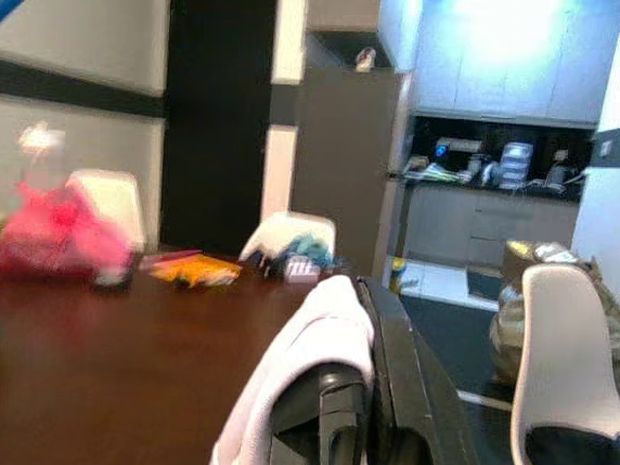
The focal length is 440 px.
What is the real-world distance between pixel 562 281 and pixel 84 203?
0.922 meters

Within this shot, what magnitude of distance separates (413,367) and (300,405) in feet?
0.065

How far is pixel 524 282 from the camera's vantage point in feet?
2.889

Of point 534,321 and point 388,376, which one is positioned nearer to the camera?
point 388,376

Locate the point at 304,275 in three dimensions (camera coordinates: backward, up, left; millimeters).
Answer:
(-849, -83, 12)

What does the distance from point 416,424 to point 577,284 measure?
987mm

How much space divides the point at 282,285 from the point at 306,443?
2.459ft

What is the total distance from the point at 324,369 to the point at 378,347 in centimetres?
1.1

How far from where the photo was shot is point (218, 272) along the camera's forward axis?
2.727 feet

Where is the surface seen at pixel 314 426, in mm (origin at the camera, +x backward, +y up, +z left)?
(-71, -31, -1)

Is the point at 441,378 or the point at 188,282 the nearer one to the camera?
the point at 441,378

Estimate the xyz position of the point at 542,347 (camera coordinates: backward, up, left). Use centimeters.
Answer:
(-82.7, -21.6, -43.7)

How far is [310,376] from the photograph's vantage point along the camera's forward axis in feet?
0.243

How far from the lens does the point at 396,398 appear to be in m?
0.068

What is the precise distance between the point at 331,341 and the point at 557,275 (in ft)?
3.115

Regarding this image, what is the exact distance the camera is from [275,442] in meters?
0.070

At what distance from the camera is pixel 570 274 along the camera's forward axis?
900mm

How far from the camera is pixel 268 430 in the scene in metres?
0.075

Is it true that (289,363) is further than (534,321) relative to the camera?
No

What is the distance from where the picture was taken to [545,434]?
842 millimetres

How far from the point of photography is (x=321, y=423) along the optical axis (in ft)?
0.217
